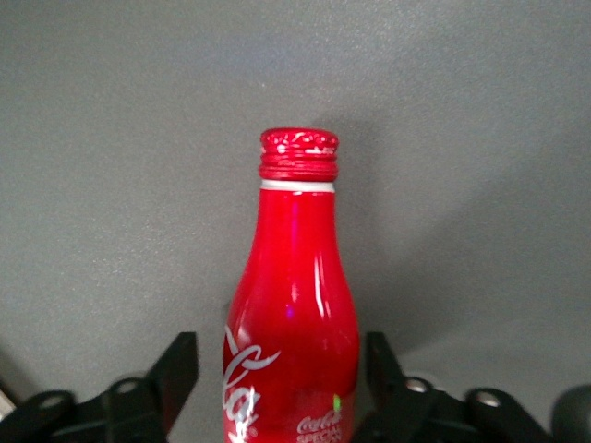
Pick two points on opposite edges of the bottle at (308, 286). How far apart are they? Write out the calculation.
Actual span ≈ 3.9 cm
Endpoints: (239, 285), (347, 287)
Span in the image = √((347 − 239)² + (287 − 285)²) = 108 px
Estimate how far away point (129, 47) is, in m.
0.152
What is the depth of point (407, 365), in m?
0.158
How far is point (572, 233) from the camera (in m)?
0.146
